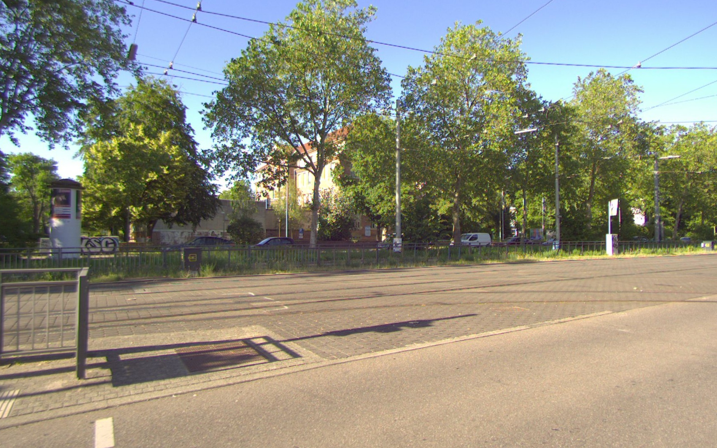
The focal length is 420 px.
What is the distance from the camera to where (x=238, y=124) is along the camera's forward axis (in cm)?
2837

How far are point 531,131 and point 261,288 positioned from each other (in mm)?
32804

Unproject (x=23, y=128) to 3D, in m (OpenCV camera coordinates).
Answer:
(-18.92, -5.17, 22.67)

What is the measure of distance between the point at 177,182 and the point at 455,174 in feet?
83.7

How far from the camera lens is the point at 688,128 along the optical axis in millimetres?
57112

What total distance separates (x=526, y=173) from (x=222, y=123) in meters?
30.1

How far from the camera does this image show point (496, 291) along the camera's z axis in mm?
9415

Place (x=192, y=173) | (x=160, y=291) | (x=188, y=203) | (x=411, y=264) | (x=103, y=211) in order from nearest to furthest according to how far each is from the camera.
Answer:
(x=160, y=291), (x=411, y=264), (x=103, y=211), (x=192, y=173), (x=188, y=203)

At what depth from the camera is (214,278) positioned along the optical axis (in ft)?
38.5

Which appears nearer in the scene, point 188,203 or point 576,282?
point 576,282

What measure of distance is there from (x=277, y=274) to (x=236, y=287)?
302 centimetres

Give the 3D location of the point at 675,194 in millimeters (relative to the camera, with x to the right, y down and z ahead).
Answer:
(43678, -3932, 59028)

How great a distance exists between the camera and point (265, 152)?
26.8 metres

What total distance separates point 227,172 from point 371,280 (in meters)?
19.9

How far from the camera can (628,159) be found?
43.0 meters

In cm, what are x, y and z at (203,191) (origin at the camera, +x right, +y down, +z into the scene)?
(-1612, -324, 4243)

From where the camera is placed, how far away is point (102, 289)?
9.42 m

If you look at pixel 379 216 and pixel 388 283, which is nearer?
pixel 388 283

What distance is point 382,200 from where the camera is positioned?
1995 inches

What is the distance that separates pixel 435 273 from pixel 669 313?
677cm

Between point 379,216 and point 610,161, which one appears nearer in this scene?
point 610,161

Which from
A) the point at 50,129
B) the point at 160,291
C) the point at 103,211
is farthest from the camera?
the point at 103,211

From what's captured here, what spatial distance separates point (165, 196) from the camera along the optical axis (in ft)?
116
